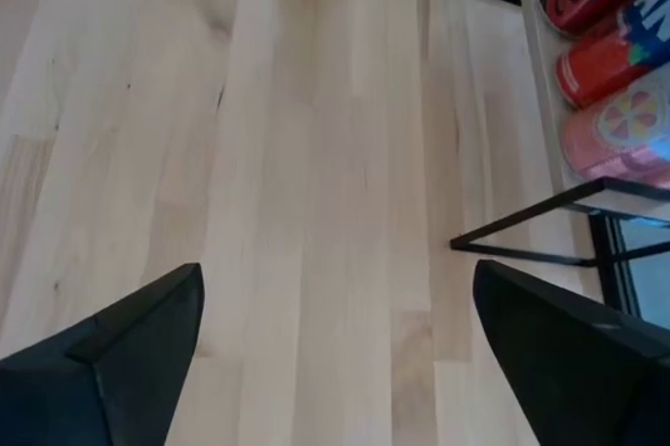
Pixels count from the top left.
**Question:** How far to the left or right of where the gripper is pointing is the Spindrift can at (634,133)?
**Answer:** right 0.21 m

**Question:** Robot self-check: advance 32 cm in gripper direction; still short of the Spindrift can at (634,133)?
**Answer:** no

